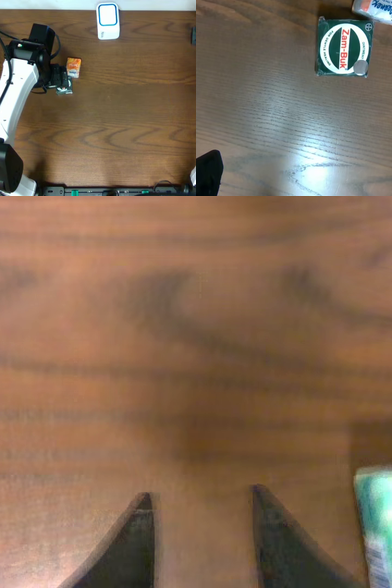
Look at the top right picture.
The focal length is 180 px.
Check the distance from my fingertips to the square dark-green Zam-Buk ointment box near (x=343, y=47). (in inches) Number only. 5.7
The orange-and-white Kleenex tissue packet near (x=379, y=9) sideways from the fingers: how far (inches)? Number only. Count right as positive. +3.1
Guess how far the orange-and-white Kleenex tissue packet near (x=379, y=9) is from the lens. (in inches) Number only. 7.3
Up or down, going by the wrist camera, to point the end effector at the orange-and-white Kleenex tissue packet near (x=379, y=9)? up
